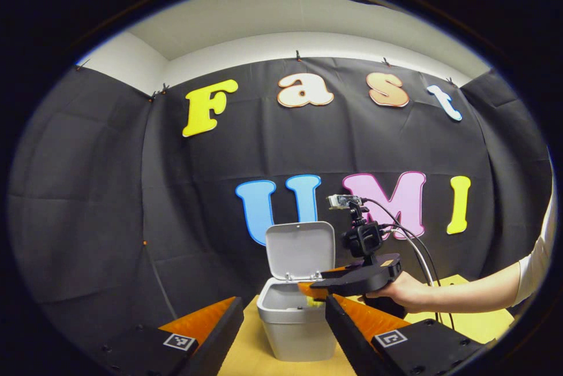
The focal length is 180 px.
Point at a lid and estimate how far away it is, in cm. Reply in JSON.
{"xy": [299, 241], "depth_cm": 52.3}
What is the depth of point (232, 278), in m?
0.840
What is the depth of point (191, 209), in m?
0.769
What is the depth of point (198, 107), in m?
0.686
